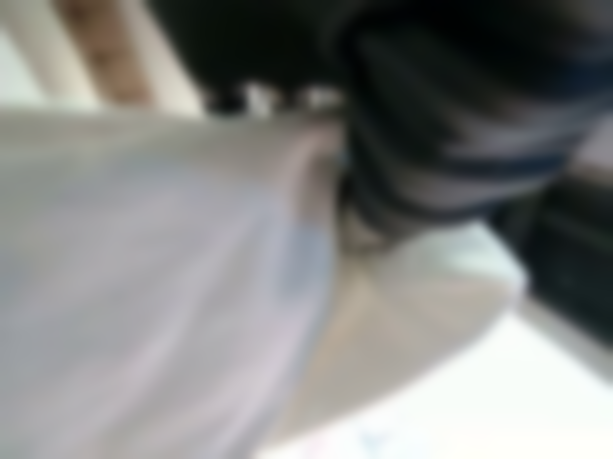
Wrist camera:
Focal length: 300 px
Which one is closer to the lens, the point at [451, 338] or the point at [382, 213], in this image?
The point at [382, 213].
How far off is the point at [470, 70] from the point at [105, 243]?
7.9 cm.
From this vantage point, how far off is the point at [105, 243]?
7.0 cm.
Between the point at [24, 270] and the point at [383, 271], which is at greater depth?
The point at [383, 271].
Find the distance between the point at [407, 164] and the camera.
5.6 cm.
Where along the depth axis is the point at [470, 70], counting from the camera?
4.0 cm.
